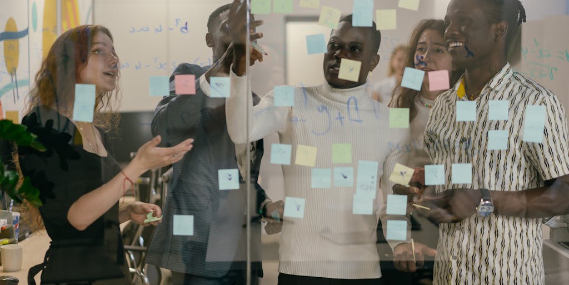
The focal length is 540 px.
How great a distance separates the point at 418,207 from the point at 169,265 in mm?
983

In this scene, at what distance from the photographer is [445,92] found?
6.68 ft

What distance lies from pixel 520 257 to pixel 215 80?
1241 millimetres

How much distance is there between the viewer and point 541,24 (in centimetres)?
208

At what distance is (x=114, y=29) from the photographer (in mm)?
2023

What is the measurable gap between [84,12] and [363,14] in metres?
1.05

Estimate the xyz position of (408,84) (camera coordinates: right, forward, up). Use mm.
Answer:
(473, 2053, 219)

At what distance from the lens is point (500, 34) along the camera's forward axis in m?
2.00

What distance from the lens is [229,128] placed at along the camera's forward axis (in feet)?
6.63

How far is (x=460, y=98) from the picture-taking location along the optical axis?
6.59 ft

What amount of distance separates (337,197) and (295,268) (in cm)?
31

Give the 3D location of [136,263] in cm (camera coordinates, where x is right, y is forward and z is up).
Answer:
(-57, 206, -46)

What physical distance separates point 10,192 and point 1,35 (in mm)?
727

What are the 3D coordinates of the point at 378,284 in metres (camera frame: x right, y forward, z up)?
(0.36, 2.05, -0.54)

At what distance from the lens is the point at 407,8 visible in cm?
206

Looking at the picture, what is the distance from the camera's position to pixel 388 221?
2.07 meters

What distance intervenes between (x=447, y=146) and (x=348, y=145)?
367mm

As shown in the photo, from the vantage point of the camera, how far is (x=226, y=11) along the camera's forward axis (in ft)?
6.68
